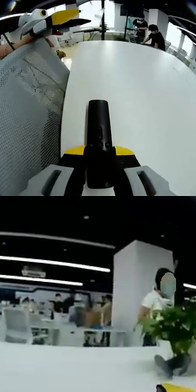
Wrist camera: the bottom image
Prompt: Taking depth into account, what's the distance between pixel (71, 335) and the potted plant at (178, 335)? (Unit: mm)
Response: 2352 millimetres

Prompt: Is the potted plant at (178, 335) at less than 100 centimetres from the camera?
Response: yes

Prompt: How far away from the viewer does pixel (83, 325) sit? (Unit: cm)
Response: 339.8 centimetres

